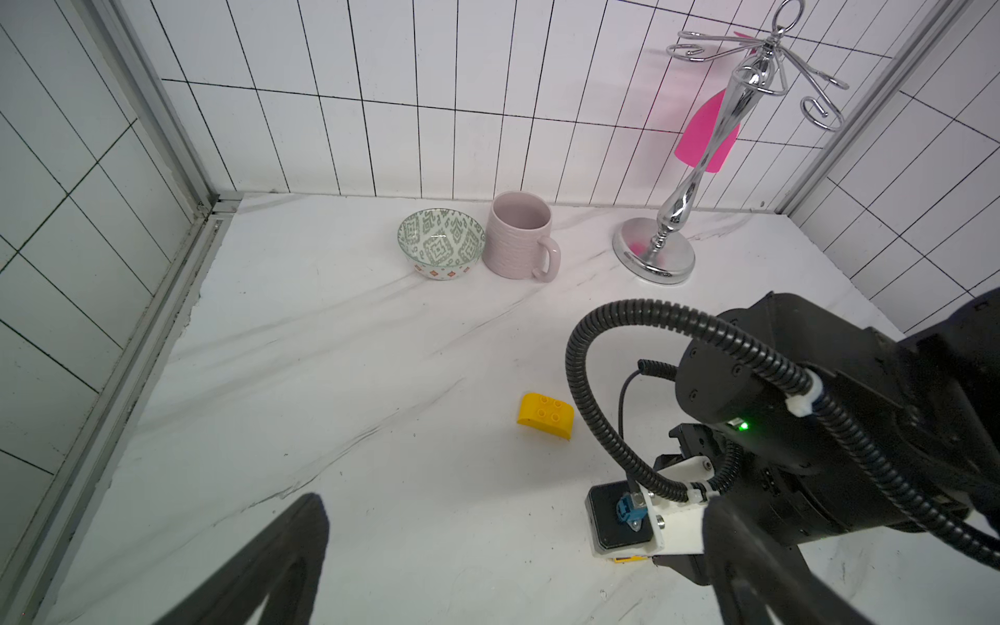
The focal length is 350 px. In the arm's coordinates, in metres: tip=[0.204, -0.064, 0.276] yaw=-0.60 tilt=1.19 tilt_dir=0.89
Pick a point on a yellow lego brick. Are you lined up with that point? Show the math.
Yellow lego brick: at (547, 413)
Where the gripper would land if lowered vertically: (454, 599)
Gap right in the picture ≈ 0.084 m
Gap up in the picture ≈ 0.153 m
Picture right, in the arm's axes = (cos(yaw), sin(yaw)) = (cos(-0.60), sin(-0.60)) = (0.825, -0.565)
Picture up, in the arm's axes = (-sin(yaw), cos(yaw)) = (0.565, 0.825)
Move = gap right × picture right + gap up × picture up = 0.084 × (0.825, -0.565) + 0.153 × (0.565, 0.825) = (0.156, 0.079) m
New position = tip + move = (0.204, -0.064) + (0.156, 0.079) = (0.360, 0.015) m
Distance to move = √(0.156² + 0.079²) = 0.175 m
Lined up (within 0.02 m)? 0.175 ≥ 0.02, so no
